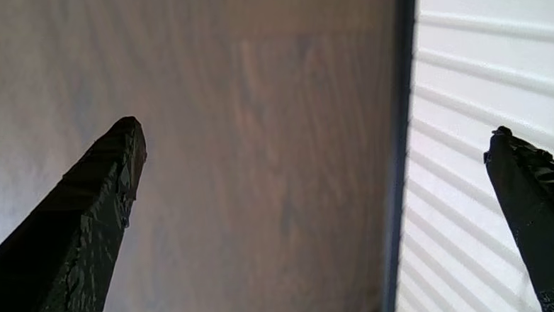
The spot at (10, 142) is at a depth of 34.6 centimetres.
In this photo, of the spot at (444, 243) and the spot at (552, 124), the more distant one is the spot at (444, 243).
The nearer to the camera, of the spot at (26, 196) and the spot at (461, 186), is the spot at (461, 186).
The camera's distance to the spot at (543, 102) comes out to 18.6 centimetres.
The spot at (506, 84) is at a depth of 20.5 centimetres.
